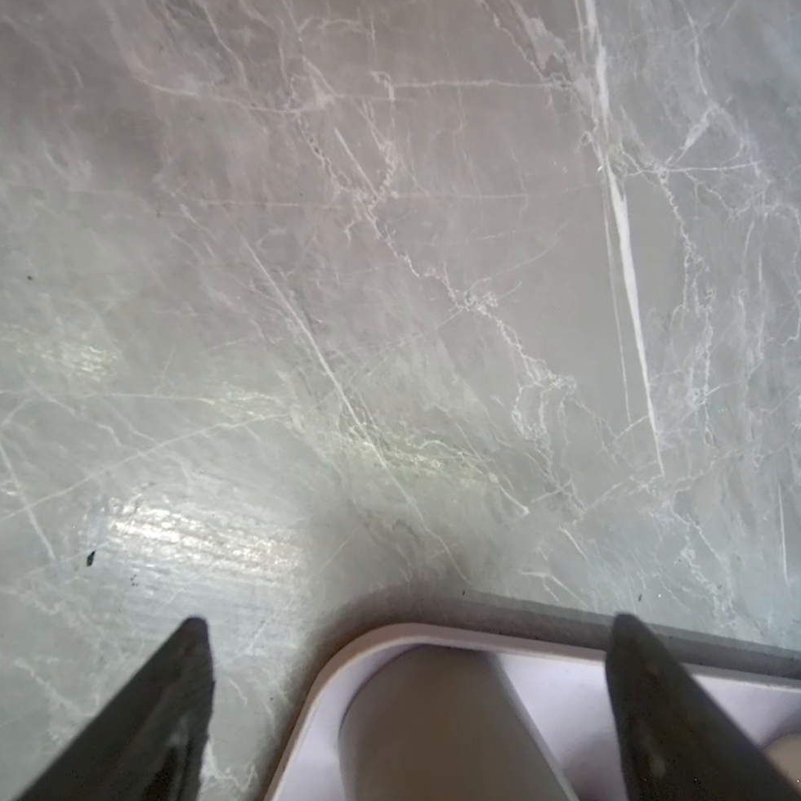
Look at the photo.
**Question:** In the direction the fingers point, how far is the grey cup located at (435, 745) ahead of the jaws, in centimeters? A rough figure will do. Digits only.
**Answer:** 5

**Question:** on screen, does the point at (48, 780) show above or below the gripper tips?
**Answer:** below

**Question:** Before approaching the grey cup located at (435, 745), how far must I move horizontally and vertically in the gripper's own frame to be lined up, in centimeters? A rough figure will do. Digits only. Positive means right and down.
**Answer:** (1, 12)

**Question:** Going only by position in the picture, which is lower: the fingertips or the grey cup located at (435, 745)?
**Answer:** the grey cup located at (435, 745)

